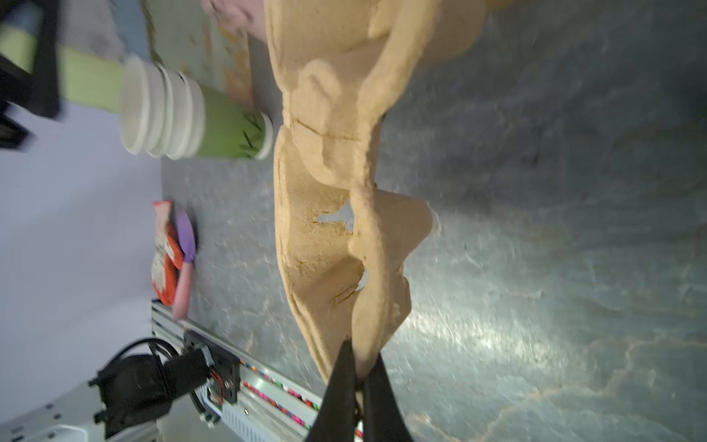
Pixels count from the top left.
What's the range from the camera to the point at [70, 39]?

Approximately 9.0 inches.

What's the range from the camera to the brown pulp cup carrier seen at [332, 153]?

Approximately 3.4 inches.

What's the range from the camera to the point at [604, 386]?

Approximately 6.2 inches.

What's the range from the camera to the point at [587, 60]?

Approximately 6.4 inches.

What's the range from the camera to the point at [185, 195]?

Approximately 20.8 inches.

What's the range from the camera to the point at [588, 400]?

Approximately 6.4 inches.

